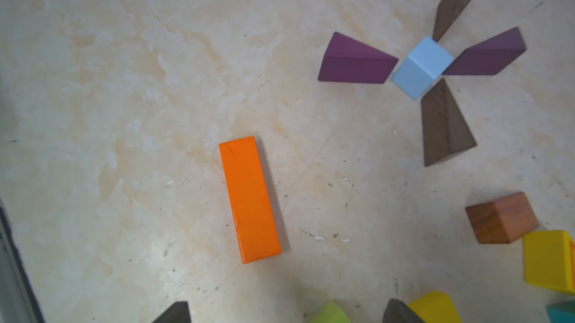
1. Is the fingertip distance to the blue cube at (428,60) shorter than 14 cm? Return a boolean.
false
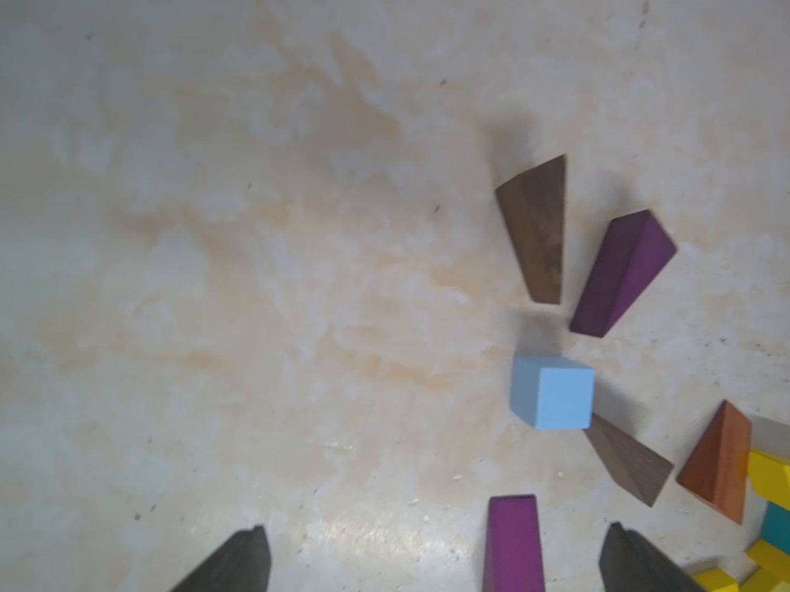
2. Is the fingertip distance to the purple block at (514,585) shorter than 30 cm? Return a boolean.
true
